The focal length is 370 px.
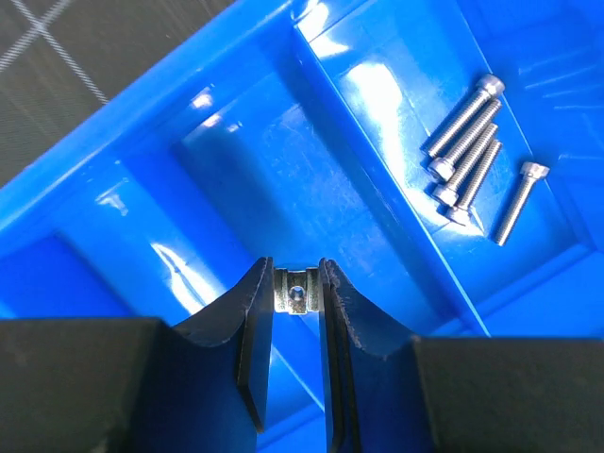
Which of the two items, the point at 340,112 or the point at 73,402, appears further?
the point at 340,112

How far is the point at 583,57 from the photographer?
13.9cm

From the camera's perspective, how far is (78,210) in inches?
7.71

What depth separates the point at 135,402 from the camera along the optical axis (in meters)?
0.035

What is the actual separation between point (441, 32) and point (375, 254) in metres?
0.119

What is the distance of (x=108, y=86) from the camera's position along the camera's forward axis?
7.45 inches

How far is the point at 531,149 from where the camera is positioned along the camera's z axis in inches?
7.79

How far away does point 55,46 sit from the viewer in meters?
0.183

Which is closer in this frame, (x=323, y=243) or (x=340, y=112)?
(x=340, y=112)

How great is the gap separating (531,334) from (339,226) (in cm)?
11.5

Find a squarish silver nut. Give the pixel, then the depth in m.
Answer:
(297, 293), 0.143 m

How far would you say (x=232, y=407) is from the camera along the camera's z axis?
0.068 m

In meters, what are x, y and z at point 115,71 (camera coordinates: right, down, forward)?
(-0.096, -0.079, 0.187)

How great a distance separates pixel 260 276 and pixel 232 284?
0.100 meters

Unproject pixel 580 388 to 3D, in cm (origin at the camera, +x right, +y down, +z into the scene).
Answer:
(2.4, 1.4, 3.2)

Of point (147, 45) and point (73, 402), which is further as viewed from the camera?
point (147, 45)

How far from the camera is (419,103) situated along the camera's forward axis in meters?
0.191

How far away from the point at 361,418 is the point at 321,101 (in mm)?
159
